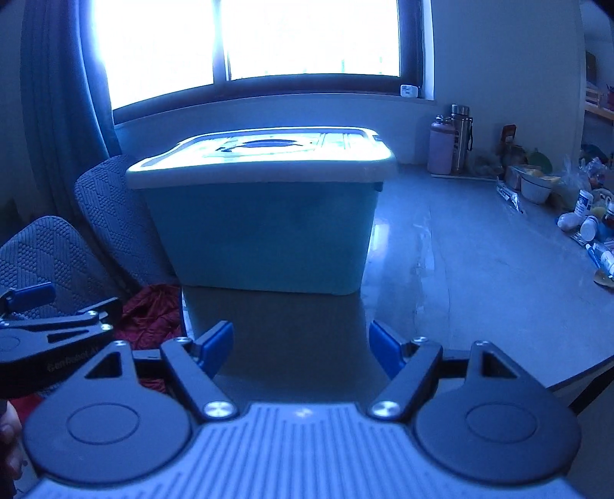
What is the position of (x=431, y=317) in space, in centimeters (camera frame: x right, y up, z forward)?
(15.6, -7.9, 31.5)

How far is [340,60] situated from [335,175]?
2.973 feet

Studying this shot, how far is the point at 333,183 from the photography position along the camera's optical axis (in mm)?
258

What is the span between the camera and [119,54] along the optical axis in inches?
30.76

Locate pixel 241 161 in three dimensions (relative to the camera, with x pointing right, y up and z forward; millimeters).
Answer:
(-58, 85, 252)

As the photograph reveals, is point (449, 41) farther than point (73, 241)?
Yes

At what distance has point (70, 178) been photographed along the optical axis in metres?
0.768

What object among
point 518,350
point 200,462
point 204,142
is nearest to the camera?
point 200,462

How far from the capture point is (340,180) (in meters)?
0.245

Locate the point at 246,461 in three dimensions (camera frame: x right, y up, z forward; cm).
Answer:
(-1.0, -3.6, 3.8)

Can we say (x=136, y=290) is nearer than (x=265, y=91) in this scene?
Yes

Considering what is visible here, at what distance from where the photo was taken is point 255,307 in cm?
34.9

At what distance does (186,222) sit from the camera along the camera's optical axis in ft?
1.004

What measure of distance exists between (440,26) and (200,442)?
1.091 meters

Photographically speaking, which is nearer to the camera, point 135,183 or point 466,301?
point 135,183

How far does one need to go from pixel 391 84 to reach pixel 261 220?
0.896 m

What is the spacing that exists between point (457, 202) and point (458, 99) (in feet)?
1.481

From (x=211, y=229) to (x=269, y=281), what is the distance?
9.5 cm

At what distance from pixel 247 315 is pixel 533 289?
42.5 centimetres

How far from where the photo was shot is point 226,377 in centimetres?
26.5

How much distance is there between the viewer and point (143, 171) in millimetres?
269

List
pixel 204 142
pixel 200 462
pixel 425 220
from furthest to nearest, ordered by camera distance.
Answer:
pixel 425 220 > pixel 204 142 > pixel 200 462

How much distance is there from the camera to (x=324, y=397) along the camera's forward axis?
24.1cm
